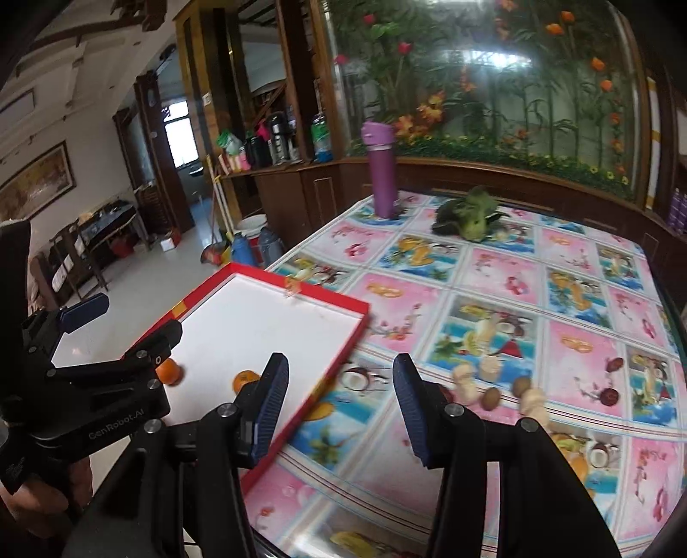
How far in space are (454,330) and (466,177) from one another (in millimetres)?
1109

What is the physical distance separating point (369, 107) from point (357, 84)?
0.510ft

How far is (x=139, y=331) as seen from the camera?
5.089 feet

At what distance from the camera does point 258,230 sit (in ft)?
5.919

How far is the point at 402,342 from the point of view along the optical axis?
0.297 metres

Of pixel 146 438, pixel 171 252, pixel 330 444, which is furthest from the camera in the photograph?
pixel 171 252

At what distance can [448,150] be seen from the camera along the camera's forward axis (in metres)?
1.149

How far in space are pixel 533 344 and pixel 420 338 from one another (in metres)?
0.146

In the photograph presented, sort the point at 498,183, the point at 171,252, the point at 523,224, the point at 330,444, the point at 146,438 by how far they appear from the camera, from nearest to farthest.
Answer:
1. the point at 146,438
2. the point at 330,444
3. the point at 523,224
4. the point at 498,183
5. the point at 171,252

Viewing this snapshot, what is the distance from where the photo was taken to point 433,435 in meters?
0.067

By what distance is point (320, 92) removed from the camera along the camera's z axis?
4.221ft

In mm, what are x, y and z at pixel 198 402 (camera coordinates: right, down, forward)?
(-159, 125, 246)

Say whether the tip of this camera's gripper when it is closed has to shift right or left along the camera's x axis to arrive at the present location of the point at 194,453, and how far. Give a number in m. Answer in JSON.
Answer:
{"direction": "left", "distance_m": 0.047}

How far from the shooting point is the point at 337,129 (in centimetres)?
134.0

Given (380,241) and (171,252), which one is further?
(171,252)

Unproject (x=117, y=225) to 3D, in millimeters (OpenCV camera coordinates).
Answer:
(-2861, -824, 2415)

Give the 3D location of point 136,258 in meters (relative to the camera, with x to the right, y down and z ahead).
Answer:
(-2.756, -0.428, 2.781)

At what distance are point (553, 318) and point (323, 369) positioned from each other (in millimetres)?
312

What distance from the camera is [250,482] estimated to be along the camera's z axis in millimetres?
175

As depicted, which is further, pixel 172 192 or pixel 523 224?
pixel 172 192

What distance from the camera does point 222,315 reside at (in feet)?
1.188

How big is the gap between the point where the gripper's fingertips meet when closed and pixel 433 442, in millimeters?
70

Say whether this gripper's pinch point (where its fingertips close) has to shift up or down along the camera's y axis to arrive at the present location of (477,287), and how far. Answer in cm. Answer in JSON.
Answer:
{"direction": "up", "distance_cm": 4.1}

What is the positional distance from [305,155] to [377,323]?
1499mm

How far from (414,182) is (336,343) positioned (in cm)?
121.3

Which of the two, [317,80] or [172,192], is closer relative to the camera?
[317,80]

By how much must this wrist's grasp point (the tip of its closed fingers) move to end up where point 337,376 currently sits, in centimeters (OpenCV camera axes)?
(-0.5, 5.6, 14.3)
